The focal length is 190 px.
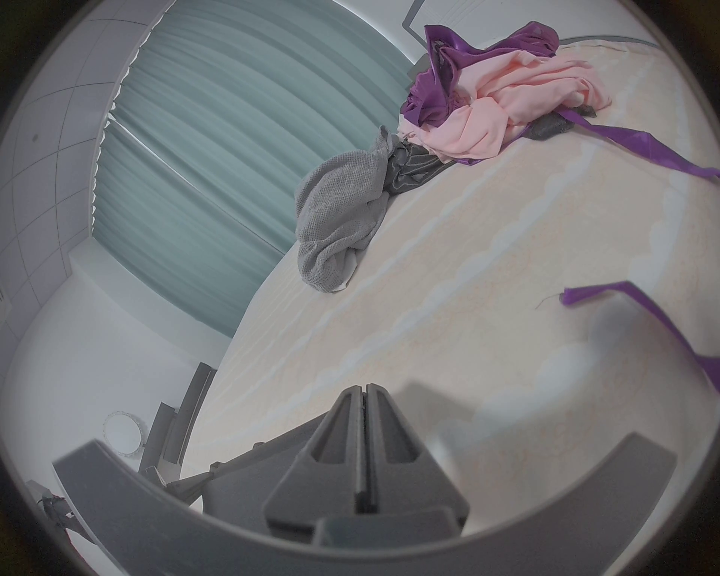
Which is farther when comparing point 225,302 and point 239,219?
point 225,302

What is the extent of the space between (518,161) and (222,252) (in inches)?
78.46

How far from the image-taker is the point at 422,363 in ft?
0.33

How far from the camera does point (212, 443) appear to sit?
12.32 inches

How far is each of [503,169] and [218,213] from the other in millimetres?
1824

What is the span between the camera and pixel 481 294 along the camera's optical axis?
0.10m

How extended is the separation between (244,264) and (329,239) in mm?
1736

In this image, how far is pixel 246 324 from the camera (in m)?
0.82

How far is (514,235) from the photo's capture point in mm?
98

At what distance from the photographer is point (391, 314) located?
0.14 meters

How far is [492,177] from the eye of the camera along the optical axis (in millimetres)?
140

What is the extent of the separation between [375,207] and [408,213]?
7.4 centimetres

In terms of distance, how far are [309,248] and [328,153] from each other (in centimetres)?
126.7

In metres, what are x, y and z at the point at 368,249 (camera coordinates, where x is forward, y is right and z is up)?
(0.251, 0.012, 0.051)

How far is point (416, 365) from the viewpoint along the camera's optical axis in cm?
10.4

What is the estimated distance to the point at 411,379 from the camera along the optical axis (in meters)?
0.10

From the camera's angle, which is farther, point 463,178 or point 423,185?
point 423,185

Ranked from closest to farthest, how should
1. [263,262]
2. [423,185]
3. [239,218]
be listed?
1. [423,185]
2. [239,218]
3. [263,262]

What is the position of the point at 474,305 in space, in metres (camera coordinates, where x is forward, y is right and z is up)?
(0.098, 0.063, -0.009)

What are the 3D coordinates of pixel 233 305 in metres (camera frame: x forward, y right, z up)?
(1.923, -1.394, -0.183)

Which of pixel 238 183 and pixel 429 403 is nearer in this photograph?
pixel 429 403

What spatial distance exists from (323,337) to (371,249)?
122 mm

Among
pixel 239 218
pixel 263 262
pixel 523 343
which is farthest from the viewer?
pixel 263 262
